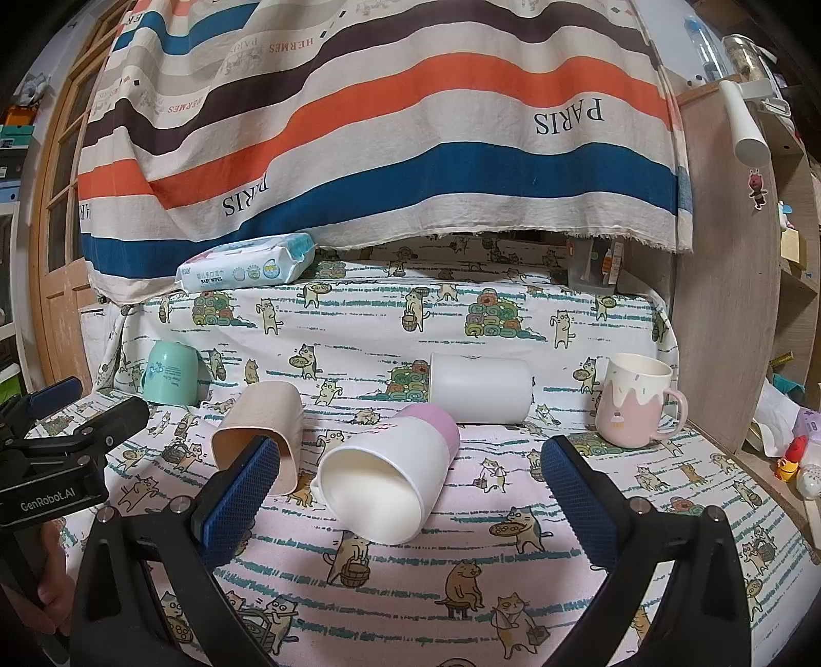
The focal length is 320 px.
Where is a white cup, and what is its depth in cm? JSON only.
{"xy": [477, 390], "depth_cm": 32.3}
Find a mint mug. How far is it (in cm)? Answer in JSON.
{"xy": [172, 369], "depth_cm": 35.2}
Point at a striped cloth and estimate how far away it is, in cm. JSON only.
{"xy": [369, 121], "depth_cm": 34.9}
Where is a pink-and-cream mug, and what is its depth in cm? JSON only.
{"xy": [637, 383], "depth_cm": 26.5}
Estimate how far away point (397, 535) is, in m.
0.187
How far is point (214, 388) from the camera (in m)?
0.418
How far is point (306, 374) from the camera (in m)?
0.426
